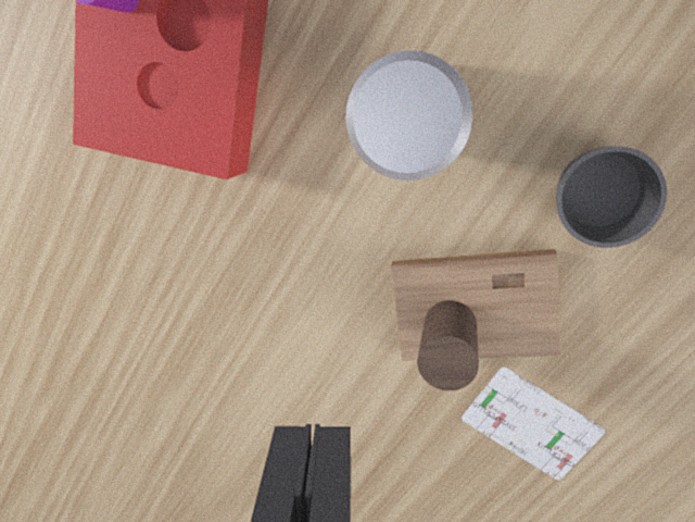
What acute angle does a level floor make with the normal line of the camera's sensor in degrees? 69
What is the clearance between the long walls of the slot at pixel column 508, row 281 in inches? 0.4
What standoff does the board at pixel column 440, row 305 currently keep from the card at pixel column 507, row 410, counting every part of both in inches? 0.5
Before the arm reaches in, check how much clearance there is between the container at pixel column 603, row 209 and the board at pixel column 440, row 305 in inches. 0.7
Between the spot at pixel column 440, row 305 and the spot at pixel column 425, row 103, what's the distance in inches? 7.0
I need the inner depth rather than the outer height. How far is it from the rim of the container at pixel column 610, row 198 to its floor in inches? 1.0
